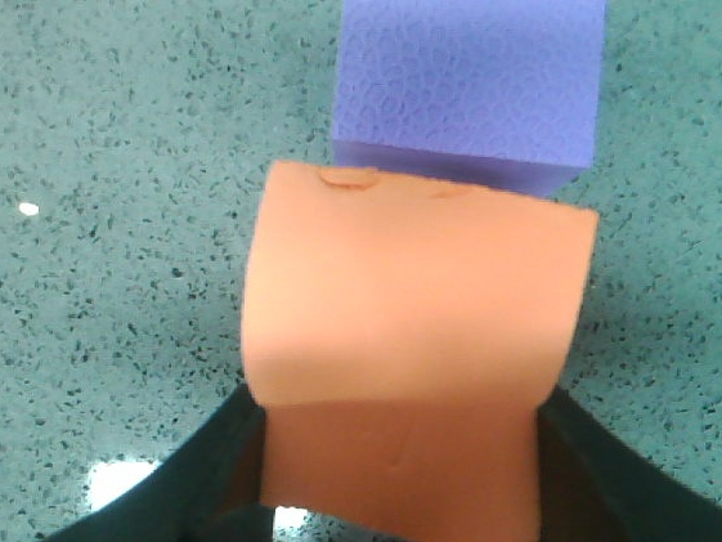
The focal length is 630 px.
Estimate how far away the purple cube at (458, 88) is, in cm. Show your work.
True size ≈ 5.9 cm
Opposite edges: (339, 78), (597, 100)
Apparent size = √((597 - 339)² + (100 - 78)²) = 259 px
Distance = focal length × true size / apparent size = 630 × 5.9 / 259 = 14.4 cm
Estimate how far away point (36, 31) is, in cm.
20.0
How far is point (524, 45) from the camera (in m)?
0.15
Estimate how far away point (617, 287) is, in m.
0.20
